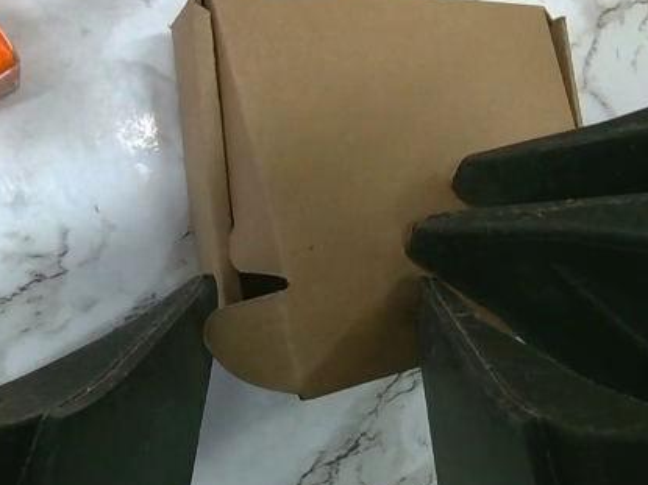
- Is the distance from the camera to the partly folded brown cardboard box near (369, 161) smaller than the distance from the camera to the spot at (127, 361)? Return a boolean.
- false
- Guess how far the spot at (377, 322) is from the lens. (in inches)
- 5.9 in
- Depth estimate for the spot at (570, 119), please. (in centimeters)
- 20.4 cm
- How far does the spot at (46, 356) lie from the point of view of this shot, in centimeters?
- 16.3 cm
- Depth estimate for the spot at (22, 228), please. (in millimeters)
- 161 mm
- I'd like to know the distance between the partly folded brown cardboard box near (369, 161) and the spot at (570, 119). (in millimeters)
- 87 mm
